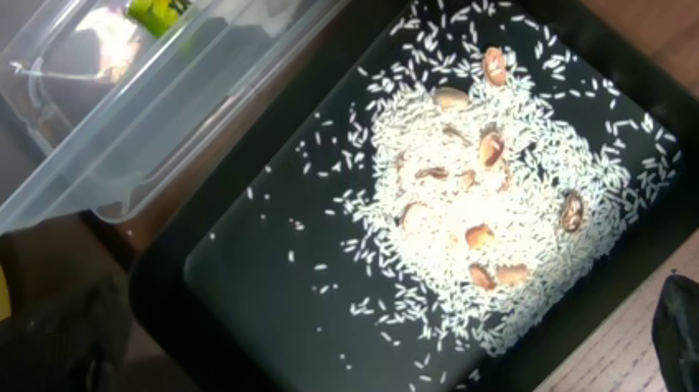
lateral gap to the black tray at (241, 302) - 8.4 cm to the left
